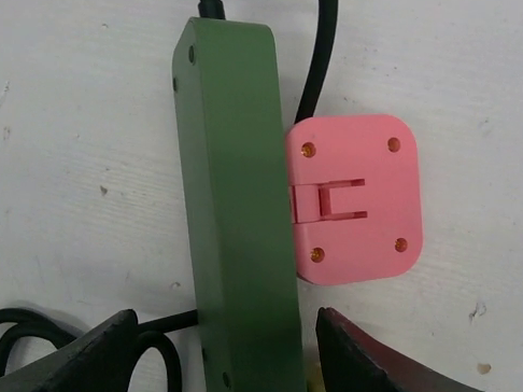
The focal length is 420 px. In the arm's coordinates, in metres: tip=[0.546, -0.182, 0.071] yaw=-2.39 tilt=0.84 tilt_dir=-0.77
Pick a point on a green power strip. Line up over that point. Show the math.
Green power strip: at (230, 134)
Where the gripper would land: (228, 315)
Offset right in the picture ≈ 0.001 m
Offset up in the picture ≈ 0.061 m
Picture right, in the arm's axes = (cos(yaw), sin(yaw)) = (cos(-2.39), sin(-2.39)) = (-0.731, -0.683)
Picture up, in the arm's axes = (-sin(yaw), cos(yaw)) = (0.683, -0.731)
Move = offset right × picture right + offset up × picture up = 0.001 × (-0.731, -0.683) + 0.061 × (0.683, -0.731) = (0.041, -0.045) m
New position = tip + move = (0.546, -0.182) + (0.041, -0.045) = (0.587, -0.227) m
Distance to move = √(0.041² + (-0.045)²) = 0.061 m
Lined up before the move (within 0.02 m)? 0.061 ≥ 0.02, so no
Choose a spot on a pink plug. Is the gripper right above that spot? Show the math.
Pink plug: at (353, 166)
Where the gripper would land: (228, 315)
Offset right in the picture ≈ 0.046 m
Offset up in the picture ≈ 0.055 m
Picture right, in the arm's axes = (cos(yaw), sin(yaw)) = (cos(-2.39), sin(-2.39)) = (-0.731, -0.683)
Picture up, in the arm's axes = (-sin(yaw), cos(yaw)) = (0.683, -0.731)
Move = offset right × picture right + offset up × picture up = 0.046 × (-0.731, -0.683) + 0.055 × (0.683, -0.731) = (0.004, -0.072) m
New position = tip + move = (0.546, -0.182) + (0.004, -0.072) = (0.550, -0.254) m
Distance to move = √(0.004² + (-0.072)²) = 0.072 m
Lined up (within 0.02 m)? 0.072 ≥ 0.02, so no
